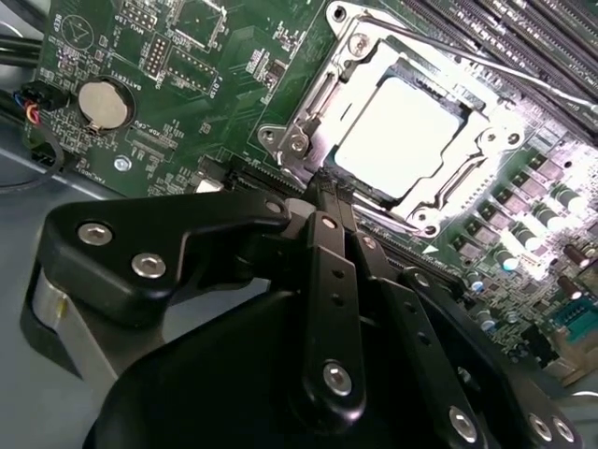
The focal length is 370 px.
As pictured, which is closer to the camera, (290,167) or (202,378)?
(202,378)

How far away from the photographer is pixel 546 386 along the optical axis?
21.2cm

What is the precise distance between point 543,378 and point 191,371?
0.762 ft

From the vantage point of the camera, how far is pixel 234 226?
9.7cm

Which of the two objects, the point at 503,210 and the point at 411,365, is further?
the point at 503,210

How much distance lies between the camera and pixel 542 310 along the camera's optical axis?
0.215m

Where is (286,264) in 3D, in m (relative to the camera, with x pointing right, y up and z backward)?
(-0.003, -0.012, -0.109)

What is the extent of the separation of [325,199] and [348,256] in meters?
0.029

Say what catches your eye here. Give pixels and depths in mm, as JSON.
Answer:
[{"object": "cpu cover", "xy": [467, 182], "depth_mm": 172}, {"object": "thin metal lever", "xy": [505, 69], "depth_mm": 149}]

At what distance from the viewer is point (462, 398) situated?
7.1 centimetres

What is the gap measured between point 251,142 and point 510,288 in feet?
0.538

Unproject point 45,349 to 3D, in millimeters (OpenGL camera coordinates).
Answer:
(-54, -27, -79)

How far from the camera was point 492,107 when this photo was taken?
156 mm

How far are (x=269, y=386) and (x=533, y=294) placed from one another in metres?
0.202

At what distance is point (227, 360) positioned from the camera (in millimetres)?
65

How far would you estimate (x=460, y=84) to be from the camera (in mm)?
151

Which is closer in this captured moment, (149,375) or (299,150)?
(149,375)

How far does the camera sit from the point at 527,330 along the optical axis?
0.222 metres
